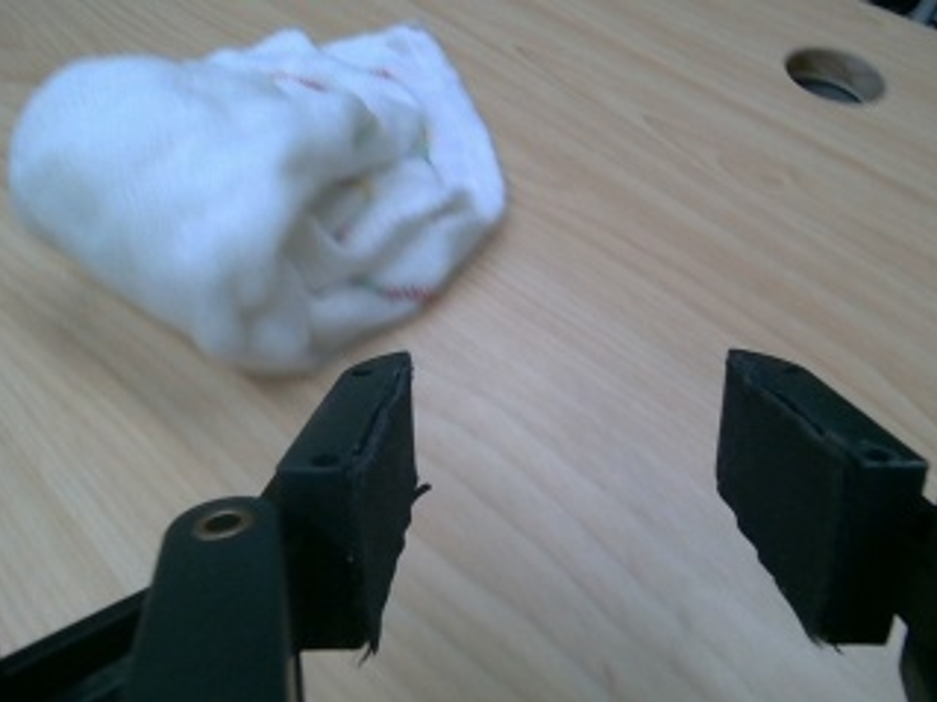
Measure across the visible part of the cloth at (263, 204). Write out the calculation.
True size ≈ 14.7 cm
Opposite edges: (40, 237), (499, 171)
Size in the image = sqrt((499 - 40)^2 + (237 - 171)^2) = 464 px
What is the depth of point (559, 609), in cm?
16.0
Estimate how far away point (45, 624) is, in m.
0.151
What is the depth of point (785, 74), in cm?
31.0
